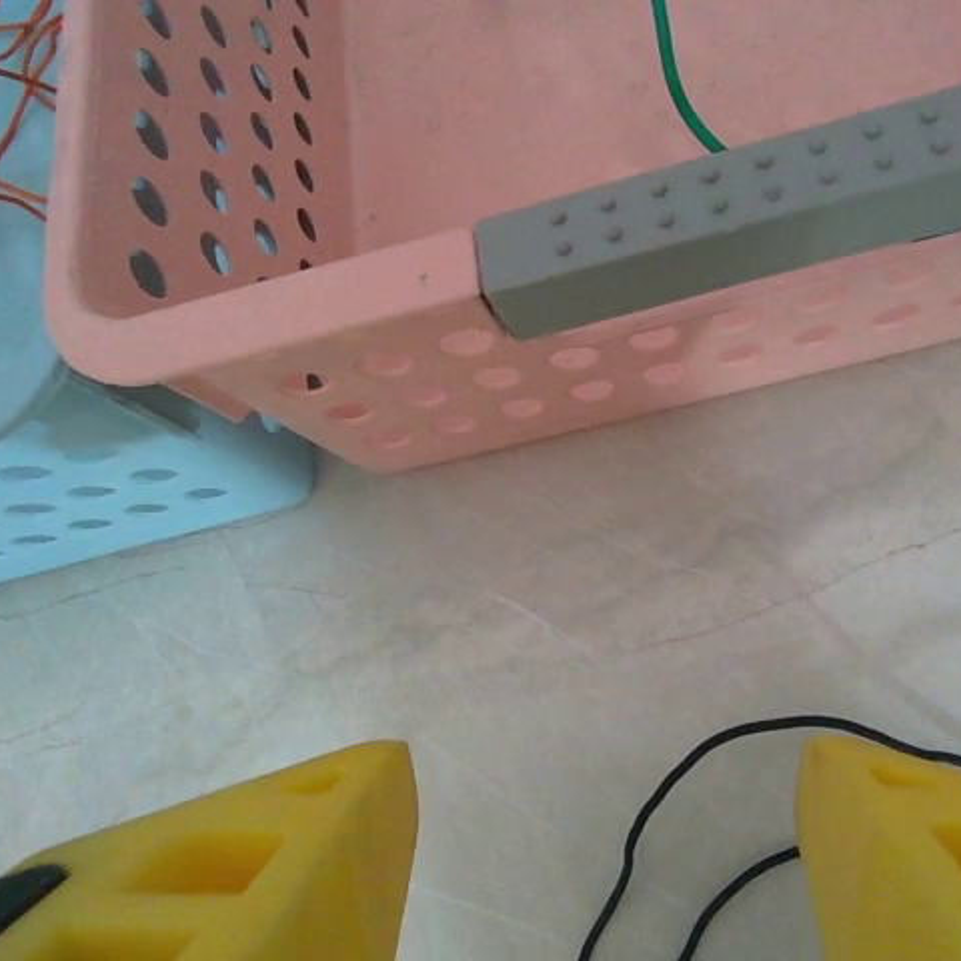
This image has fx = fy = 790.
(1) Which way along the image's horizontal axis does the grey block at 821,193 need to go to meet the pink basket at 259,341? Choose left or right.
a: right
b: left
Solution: b
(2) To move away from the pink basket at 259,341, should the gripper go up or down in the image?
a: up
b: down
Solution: b
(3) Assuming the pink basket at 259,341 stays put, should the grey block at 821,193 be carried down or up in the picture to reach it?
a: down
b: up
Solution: a
